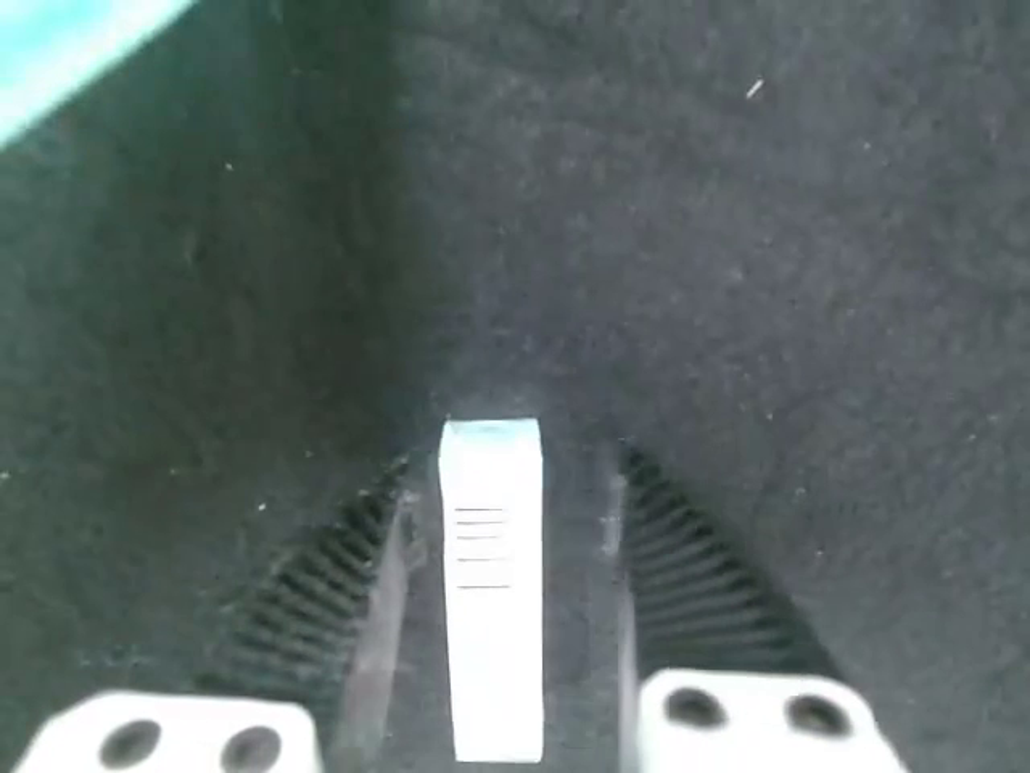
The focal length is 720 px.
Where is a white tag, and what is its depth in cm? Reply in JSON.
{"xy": [491, 459], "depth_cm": 11.5}
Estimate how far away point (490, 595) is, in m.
0.122
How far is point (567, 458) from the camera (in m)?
0.125
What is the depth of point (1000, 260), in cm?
11.3
